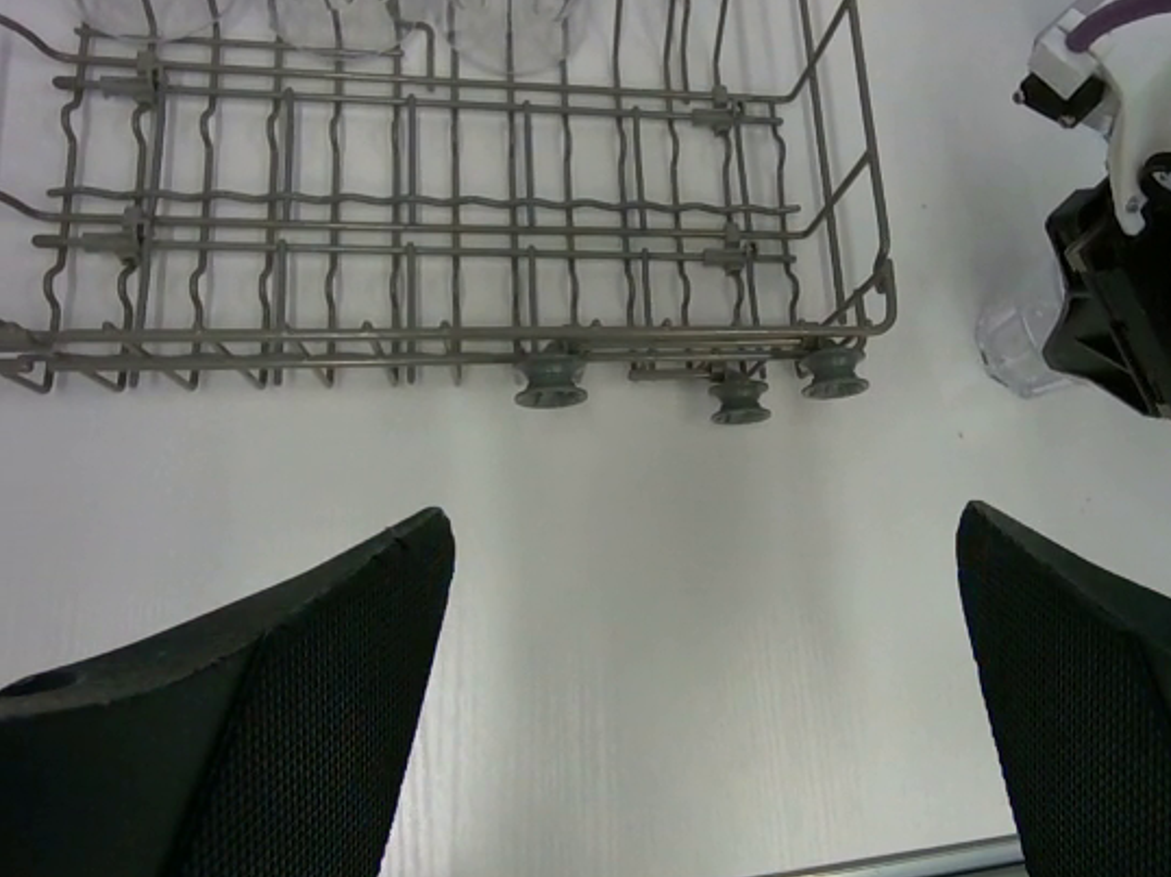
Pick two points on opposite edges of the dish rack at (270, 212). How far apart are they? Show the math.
Physical size ≈ 37.9 cm
Edge pixels: (64, 157), (878, 157)
Apparent size = 878 - 64 = 814 px
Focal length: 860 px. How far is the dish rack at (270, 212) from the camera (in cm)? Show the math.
Depth = focal length × physical size / apparent size = 860 × 37.9 / 814 = 40.0 cm
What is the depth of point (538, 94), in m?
0.459
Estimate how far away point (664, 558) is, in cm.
41.7
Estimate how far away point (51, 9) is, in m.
0.410
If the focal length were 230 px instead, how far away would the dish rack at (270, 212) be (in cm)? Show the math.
Depth = focal length × physical size / apparent size = 230 × 37.9 / 814 = 10.7 cm
